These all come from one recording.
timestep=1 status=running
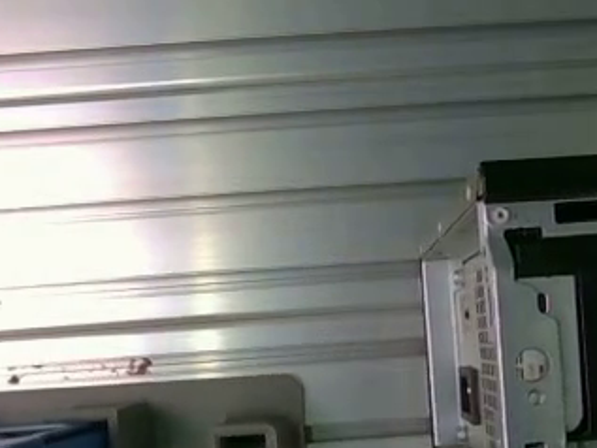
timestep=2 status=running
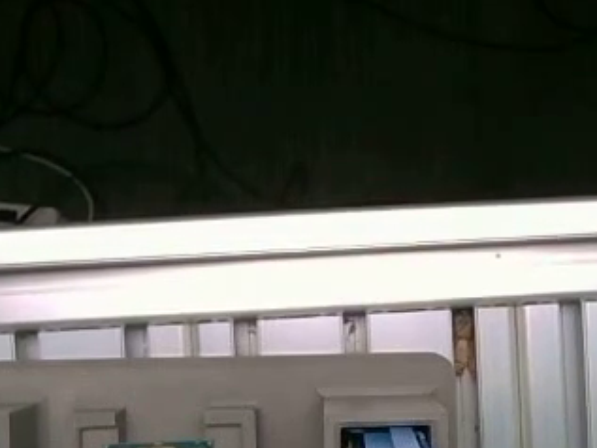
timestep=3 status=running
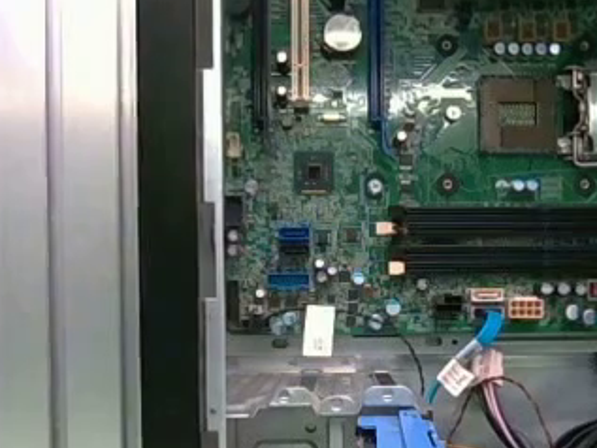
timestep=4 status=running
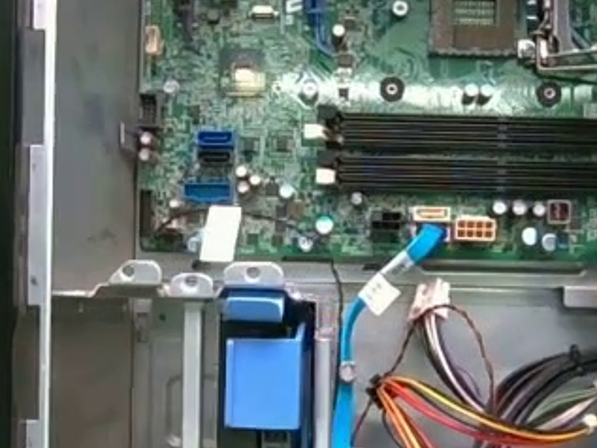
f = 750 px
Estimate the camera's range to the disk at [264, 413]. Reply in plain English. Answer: 21 centimetres from the camera.
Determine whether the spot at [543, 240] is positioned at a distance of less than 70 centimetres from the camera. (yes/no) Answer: Yes.
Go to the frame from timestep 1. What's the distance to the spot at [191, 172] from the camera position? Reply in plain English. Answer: It's 39 centimetres away.
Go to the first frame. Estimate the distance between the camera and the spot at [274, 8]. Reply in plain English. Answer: I'd say 40 centimetres.
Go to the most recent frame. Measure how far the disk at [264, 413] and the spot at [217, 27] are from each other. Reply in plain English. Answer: I'd say 22 centimetres.
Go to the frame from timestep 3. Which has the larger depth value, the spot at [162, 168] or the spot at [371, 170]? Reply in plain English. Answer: The farther one is the spot at [371, 170].
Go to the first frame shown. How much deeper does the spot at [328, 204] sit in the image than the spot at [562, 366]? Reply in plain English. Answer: The spot at [328, 204] sits 19 centimetres further back.
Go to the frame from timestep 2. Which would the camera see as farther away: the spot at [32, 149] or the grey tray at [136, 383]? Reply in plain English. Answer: I'd go with the spot at [32, 149].
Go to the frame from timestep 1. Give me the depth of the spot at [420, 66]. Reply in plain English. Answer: I'd say 39 centimetres.
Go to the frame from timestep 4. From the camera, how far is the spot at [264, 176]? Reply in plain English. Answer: Looks like 36 centimetres.
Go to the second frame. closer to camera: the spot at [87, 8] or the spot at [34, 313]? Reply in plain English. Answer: The spot at [34, 313], it seems.
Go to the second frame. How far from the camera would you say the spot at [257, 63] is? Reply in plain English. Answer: About 115 centimetres.
